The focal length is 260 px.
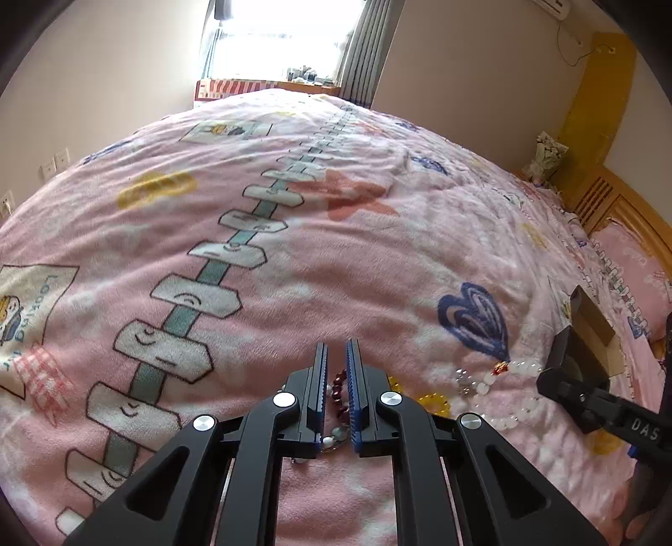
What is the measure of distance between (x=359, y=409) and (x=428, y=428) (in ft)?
0.077

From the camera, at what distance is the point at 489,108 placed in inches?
50.10

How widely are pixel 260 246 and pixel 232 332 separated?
0.106 m

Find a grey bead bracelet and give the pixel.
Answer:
(336, 437)

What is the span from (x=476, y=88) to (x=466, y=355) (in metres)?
1.987

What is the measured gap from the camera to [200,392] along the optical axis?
15.5 centimetres

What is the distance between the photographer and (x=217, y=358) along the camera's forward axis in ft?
0.569

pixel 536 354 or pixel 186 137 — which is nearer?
pixel 536 354

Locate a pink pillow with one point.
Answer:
(638, 269)

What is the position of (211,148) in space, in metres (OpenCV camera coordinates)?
(-0.236, -0.270, 0.400)

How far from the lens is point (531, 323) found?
1.008 ft

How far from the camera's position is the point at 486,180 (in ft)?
2.603

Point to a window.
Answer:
[285, 38]

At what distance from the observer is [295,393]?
3.34 inches

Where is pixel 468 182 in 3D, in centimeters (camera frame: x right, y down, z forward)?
(41.4, -33.2, 67.2)

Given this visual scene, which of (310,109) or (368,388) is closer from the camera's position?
(368,388)

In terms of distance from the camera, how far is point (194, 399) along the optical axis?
5.90 inches

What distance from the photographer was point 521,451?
0.579 feet

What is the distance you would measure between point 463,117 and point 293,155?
1.707 m

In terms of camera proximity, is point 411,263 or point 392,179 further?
point 392,179

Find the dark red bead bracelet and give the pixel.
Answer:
(338, 392)
